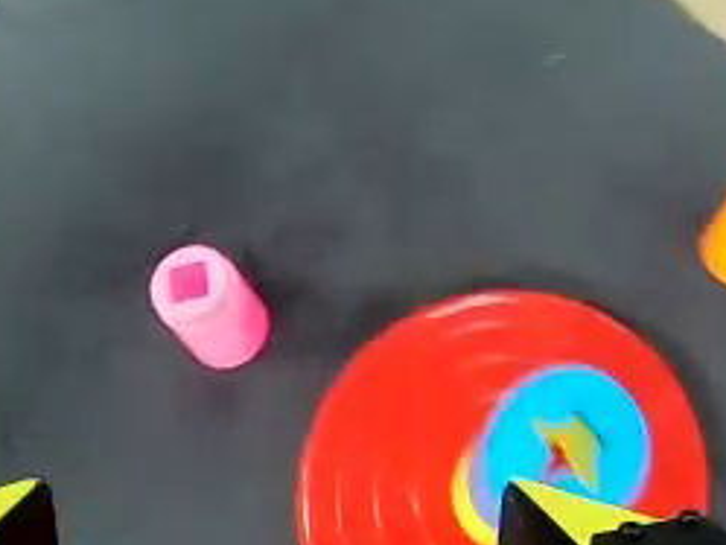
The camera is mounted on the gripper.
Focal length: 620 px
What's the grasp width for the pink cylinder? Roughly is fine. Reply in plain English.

I'd put it at 4cm.

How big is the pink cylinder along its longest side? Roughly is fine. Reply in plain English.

Best guess, 6cm.

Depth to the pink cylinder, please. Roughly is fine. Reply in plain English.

The depth is 24cm.

